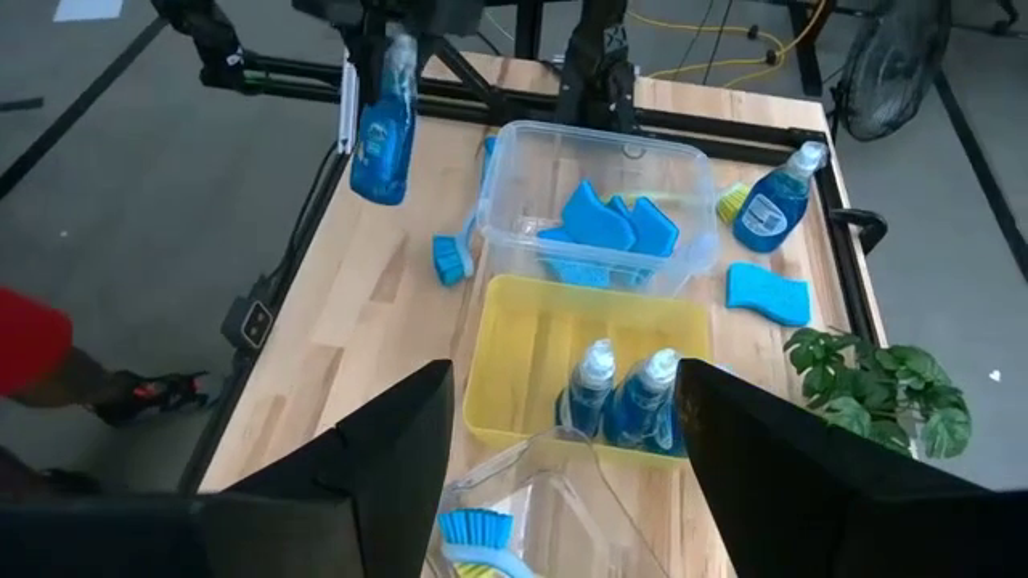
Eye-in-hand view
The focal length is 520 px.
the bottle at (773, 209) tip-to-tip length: 17 cm
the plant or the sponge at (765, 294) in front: the plant
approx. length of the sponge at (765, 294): 11 cm
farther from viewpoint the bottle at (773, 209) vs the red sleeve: the red sleeve
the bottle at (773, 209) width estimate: 7 cm
